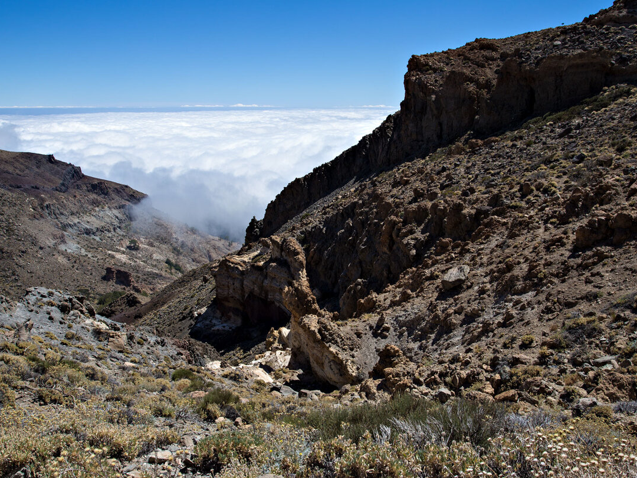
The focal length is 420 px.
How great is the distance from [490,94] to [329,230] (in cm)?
1270

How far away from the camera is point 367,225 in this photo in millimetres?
21978

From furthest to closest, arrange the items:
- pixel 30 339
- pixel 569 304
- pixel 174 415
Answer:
pixel 30 339 > pixel 569 304 > pixel 174 415

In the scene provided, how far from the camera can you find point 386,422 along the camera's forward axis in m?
6.27

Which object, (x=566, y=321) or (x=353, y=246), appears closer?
(x=566, y=321)

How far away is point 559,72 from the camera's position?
73.8 ft

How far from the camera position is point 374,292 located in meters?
16.9

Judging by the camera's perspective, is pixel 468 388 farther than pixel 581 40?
No

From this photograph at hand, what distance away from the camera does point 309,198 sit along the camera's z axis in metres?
42.9

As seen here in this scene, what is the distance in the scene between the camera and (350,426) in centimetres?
619

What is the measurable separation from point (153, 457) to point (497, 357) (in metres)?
6.43

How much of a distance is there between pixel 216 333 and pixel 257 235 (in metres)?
19.2

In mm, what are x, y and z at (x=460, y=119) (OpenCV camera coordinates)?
(8984, -7548, 26577)

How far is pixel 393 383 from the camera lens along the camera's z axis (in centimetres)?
952

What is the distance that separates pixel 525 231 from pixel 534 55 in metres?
16.1

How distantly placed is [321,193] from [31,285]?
3773 cm

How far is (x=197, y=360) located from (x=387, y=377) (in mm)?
10825

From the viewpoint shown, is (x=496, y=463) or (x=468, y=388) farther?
(x=468, y=388)

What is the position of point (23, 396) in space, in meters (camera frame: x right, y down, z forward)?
(-5.23, 2.79, 7.54)

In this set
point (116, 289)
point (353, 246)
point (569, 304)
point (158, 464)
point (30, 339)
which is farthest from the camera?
point (116, 289)

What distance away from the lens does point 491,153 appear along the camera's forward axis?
21173mm

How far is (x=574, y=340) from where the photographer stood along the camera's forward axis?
26.1 feet

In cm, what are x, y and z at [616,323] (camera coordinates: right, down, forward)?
(546, 155, 767)
